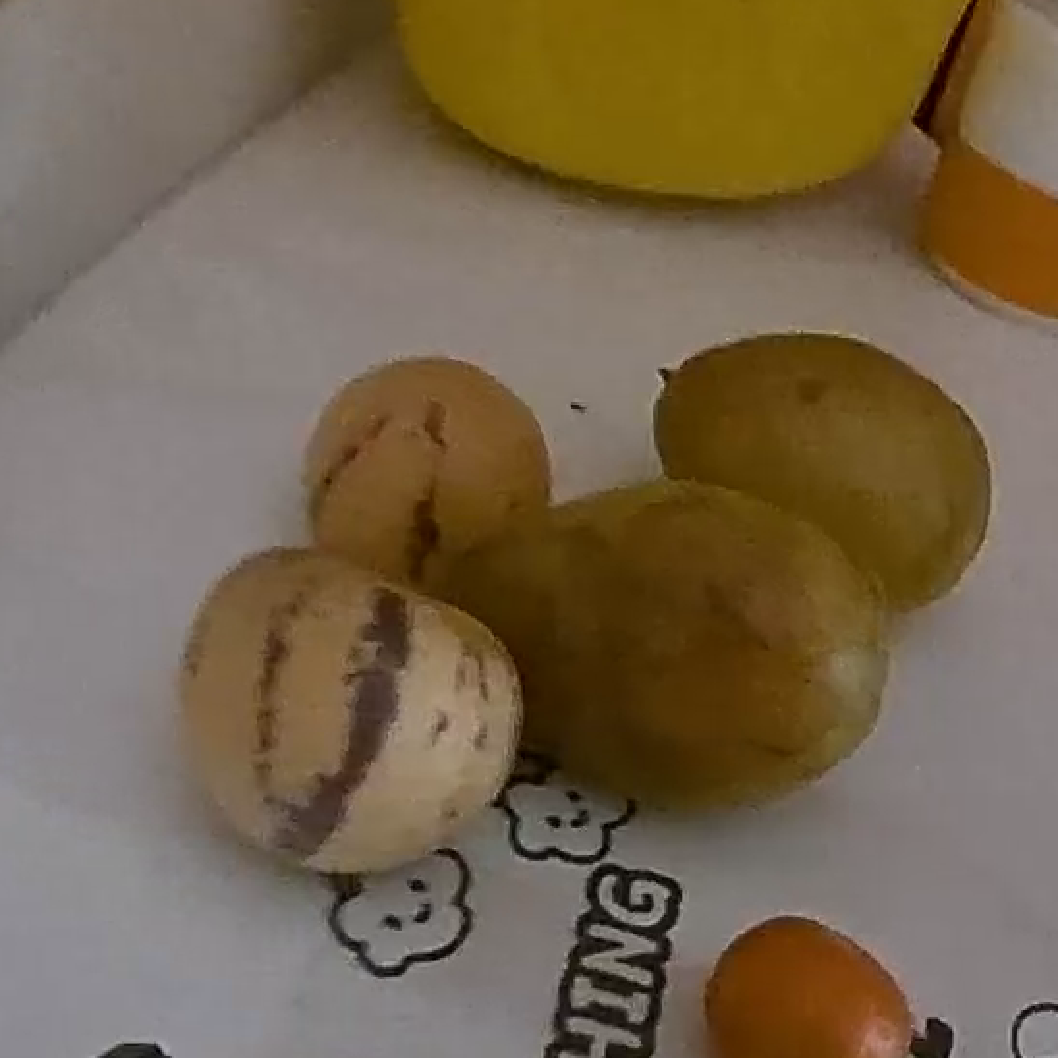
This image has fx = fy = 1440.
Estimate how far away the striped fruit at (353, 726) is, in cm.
19.7
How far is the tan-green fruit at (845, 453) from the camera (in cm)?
27.8
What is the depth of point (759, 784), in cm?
21.7
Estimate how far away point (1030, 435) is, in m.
0.37
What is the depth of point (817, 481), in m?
0.26
